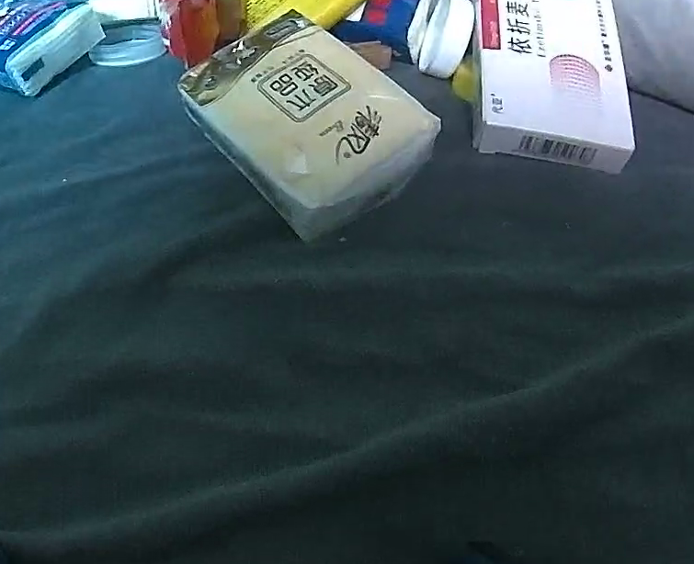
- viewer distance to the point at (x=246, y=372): 0.185 metres
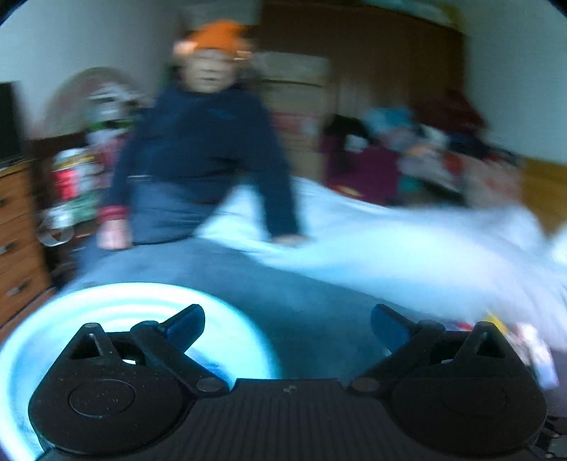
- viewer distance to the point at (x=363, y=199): 1.741 metres
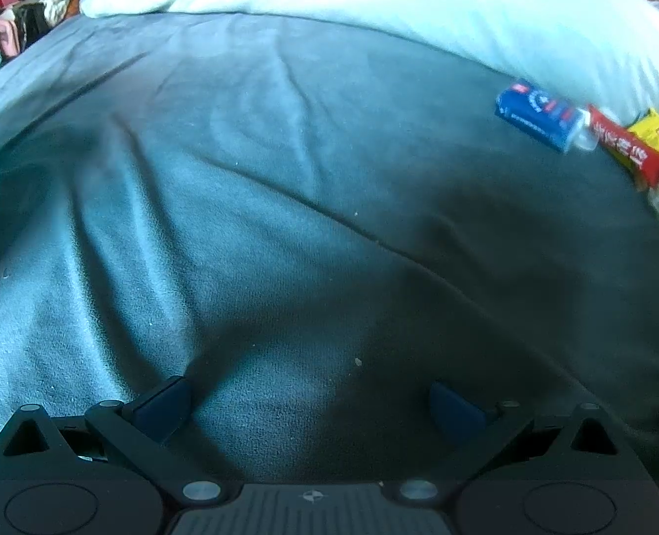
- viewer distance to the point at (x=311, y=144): 0.245 metres
